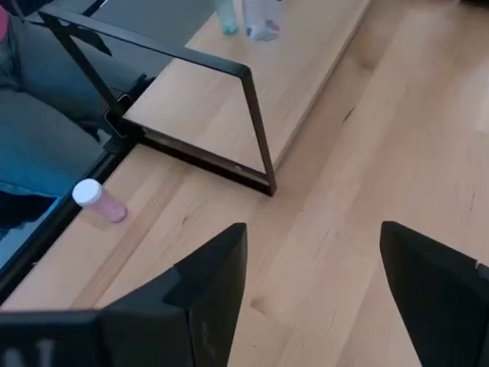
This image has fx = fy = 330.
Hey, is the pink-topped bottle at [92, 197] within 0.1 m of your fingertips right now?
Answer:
no
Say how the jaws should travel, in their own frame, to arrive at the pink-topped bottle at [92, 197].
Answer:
left by 0.209 m, down by 0.072 m, forward by 0.200 m
